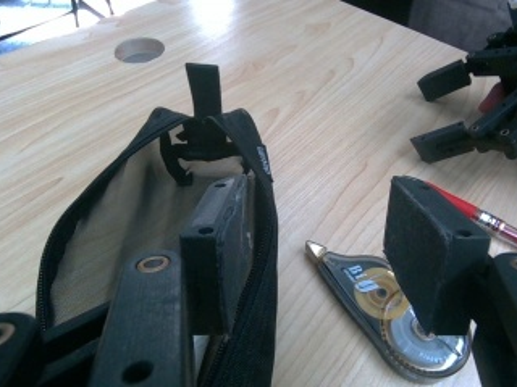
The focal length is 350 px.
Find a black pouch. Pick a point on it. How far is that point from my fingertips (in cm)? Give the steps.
Where the fingertips would meet: at (315, 217), depth ~ 11.4 cm
Black pouch: at (154, 207), depth ~ 24.0 cm
Forward = object depth - fingertip depth = 24.0 - 11.4 = 12.6 cm
Right of the fingertips ~ -10.0 cm
Down from the fingertips ~ 0.2 cm
Straight-line distance = sqrt(forward**2 + right**2 + down**2) = sqrt(12.6**2 + (-10.0)**2 + 0.2**2) = 16.1 cm
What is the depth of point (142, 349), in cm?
5.2
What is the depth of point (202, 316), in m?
0.080
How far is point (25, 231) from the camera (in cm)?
22.4
